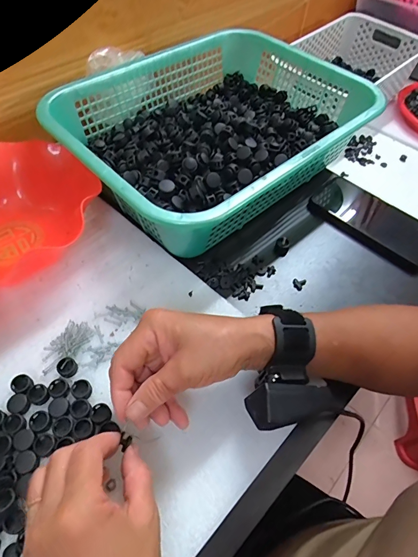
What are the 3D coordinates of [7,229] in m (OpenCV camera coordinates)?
(-0.247, -0.061, 0.440)

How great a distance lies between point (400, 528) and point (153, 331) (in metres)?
0.206

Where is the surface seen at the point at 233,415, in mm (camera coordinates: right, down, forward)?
(22, 122, 320)

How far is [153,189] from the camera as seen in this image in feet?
1.241

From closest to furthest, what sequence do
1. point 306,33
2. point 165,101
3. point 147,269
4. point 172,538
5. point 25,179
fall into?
point 172,538 < point 147,269 < point 25,179 < point 165,101 < point 306,33

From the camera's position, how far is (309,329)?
0.294 metres

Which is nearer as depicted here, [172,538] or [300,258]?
[172,538]

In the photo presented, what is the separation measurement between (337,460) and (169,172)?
3.141 feet

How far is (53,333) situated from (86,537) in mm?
205

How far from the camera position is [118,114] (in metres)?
0.524

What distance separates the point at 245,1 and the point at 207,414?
0.928m

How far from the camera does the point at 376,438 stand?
3.500 feet

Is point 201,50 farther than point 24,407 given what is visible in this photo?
Yes

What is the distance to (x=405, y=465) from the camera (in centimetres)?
103.5

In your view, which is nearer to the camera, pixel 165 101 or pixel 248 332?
pixel 248 332

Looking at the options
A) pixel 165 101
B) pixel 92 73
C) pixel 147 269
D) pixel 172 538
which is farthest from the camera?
pixel 165 101

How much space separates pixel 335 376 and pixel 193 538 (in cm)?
17.5

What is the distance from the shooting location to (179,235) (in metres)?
0.389

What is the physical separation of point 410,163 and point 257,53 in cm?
40.2

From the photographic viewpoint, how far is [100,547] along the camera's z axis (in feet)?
0.642

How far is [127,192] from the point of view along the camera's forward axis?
0.348 metres

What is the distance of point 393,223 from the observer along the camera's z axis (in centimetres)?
46.7

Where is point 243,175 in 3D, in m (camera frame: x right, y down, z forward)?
(0.039, -0.116, 0.403)
